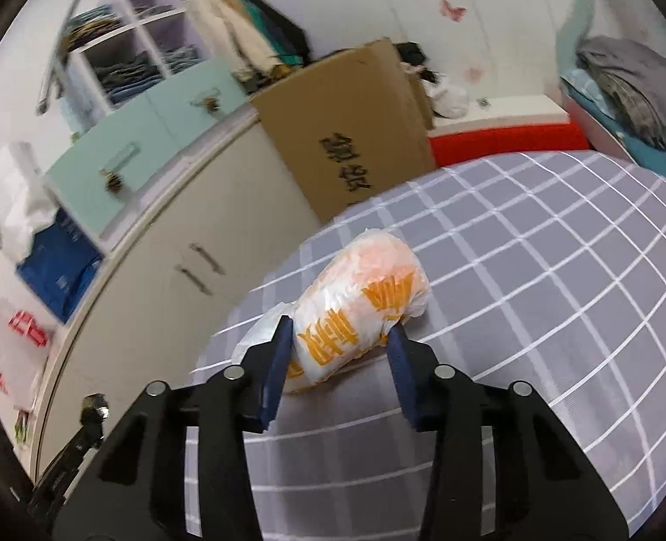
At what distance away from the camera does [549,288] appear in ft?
0.377

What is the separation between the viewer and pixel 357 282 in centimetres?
11.2

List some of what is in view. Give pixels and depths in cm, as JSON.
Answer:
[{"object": "grey checked tablecloth", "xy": [534, 335], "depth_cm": 10.6}, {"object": "red bench", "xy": [503, 141], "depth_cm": 84.6}]

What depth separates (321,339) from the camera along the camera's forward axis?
0.113 meters

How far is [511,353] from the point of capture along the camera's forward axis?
10.8 cm

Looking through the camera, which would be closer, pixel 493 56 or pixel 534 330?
pixel 534 330

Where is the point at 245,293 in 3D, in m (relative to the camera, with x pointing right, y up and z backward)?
(-0.263, -0.071, -0.775)

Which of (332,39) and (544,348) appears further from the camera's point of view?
(332,39)

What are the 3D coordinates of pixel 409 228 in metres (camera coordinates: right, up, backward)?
(0.058, 0.032, -0.197)

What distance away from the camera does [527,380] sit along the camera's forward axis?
9.5cm

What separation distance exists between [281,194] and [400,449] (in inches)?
35.42

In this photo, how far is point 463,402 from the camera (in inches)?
2.48

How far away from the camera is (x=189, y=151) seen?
681 millimetres

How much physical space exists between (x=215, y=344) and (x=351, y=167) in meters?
0.751

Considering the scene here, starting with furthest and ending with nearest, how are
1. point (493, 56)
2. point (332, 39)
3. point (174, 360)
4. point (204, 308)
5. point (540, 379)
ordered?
point (332, 39), point (493, 56), point (204, 308), point (174, 360), point (540, 379)

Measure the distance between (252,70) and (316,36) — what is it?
50.4cm

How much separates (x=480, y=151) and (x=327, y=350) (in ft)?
3.805

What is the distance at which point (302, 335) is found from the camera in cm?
11.6
